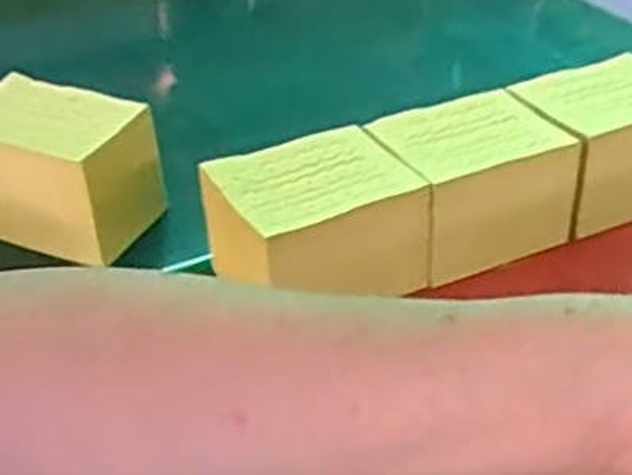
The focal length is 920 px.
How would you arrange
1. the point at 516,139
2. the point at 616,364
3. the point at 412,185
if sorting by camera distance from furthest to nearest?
the point at 516,139
the point at 412,185
the point at 616,364

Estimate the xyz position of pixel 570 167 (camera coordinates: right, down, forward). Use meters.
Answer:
(0.230, -0.062, 0.850)

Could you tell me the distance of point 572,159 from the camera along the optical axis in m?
0.847

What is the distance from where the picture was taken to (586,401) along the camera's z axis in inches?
10.35

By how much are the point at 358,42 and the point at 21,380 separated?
1.322m

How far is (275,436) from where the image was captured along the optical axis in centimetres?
27.1

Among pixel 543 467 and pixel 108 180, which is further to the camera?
pixel 108 180

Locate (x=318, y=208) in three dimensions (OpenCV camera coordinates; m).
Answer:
(0.002, -0.023, 0.762)

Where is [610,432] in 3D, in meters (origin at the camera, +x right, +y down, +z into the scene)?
(0.085, 0.056, 0.265)

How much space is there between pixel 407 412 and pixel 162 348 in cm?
7.7

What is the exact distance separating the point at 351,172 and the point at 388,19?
0.798 meters

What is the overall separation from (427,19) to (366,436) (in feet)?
4.318

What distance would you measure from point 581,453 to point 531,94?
0.698 meters

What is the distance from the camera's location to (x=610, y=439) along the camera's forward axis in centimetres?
26.5

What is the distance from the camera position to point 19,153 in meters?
0.809

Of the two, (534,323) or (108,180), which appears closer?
(534,323)

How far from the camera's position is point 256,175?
78.9 cm

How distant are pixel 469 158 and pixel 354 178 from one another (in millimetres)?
105

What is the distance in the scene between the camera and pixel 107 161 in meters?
0.821

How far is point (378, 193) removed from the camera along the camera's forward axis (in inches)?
30.14

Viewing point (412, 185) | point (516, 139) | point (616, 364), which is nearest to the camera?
point (616, 364)

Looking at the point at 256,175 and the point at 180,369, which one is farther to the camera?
the point at 256,175

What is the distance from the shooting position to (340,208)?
29.64 inches
